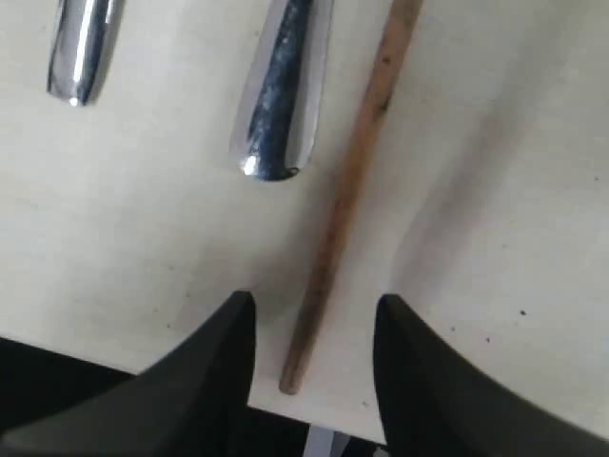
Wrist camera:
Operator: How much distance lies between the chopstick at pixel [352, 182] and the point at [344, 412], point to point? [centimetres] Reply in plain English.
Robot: Looks like 7.5 centimetres.
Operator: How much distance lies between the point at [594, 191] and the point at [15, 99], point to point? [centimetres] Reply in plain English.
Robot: Looks like 14.5 centimetres.
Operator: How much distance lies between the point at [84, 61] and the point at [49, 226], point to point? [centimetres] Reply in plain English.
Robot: Looks like 4.4 centimetres.
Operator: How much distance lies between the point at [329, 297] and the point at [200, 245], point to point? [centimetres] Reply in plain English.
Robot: Looks like 3.9 centimetres.
